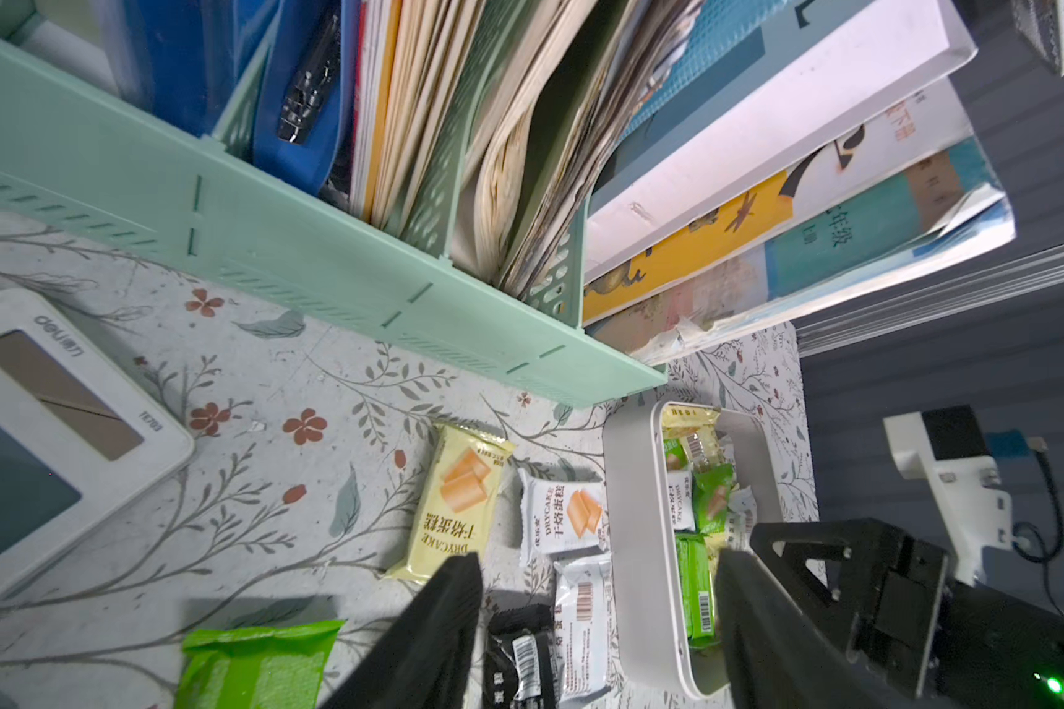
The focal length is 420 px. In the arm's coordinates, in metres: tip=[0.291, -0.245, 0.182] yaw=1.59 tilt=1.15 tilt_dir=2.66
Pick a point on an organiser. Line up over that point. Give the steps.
Organiser: pixel (113, 176)
Where the gripper would land: (338, 566)
Offset right in the picture ~ -0.115 m
Offset up in the picture ~ 0.112 m
Picture right, in the arm's axes = (cos(yaw), sin(yaw)) = (cos(1.59), sin(1.59)) = (-0.019, 1.000)
Picture up, in the arm's axes = (-sin(yaw), cos(yaw)) = (-1.000, -0.019)
Move = offset right * picture right + offset up * picture up = -0.115 * (-0.019, 1.000) + 0.112 * (-1.000, -0.019) = (-0.110, -0.117) m
Goal = tip + move = (0.291, -0.245) + (-0.110, -0.117) = (0.181, -0.362) m
Distance to move = sqrt((-0.110)**2 + (-0.117)**2) = 0.161 m
Lined up before moving (within 0.02 m)? 0.161 >= 0.02, so no
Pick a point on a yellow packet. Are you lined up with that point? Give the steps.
Yellow packet: pixel (455, 509)
Where the gripper would land: (338, 566)
Offset right in the picture ~ 0.048 m
Offset up in the picture ~ 0.026 m
Picture right, in the arm's axes = (cos(yaw), sin(yaw)) = (cos(1.59), sin(1.59)) = (-0.019, 1.000)
Picture up, in the arm's axes = (-sin(yaw), cos(yaw)) = (-1.000, -0.019)
Move = offset right * picture right + offset up * picture up = 0.048 * (-0.019, 1.000) + 0.026 * (-1.000, -0.019) = (-0.027, 0.048) m
Goal = tip + move = (0.291, -0.245) + (-0.027, 0.048) = (0.264, -0.197) m
Distance to move = sqrt((-0.027)**2 + 0.048**2) = 0.055 m
Lined up (within 0.02 m)? 0.055 >= 0.02, so no
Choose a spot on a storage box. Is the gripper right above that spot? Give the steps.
Storage box: pixel (662, 664)
Where the gripper would land: (338, 566)
Offset right in the picture ~ 0.195 m
Offset up in the picture ~ -0.057 m
Picture right, in the arm's axes = (cos(yaw), sin(yaw)) = (cos(1.59), sin(1.59)) = (-0.019, 1.000)
Picture up, in the arm's axes = (-sin(yaw), cos(yaw)) = (-1.000, -0.019)
Move = offset right * picture right + offset up * picture up = 0.195 * (-0.019, 1.000) + (-0.057) * (-1.000, -0.019) = (0.053, 0.196) m
Goal = tip + move = (0.291, -0.245) + (0.053, 0.196) = (0.344, -0.049) m
Distance to move = sqrt(0.053**2 + 0.196**2) = 0.203 m
Lined up (within 0.02 m)? 0.203 >= 0.02, so no
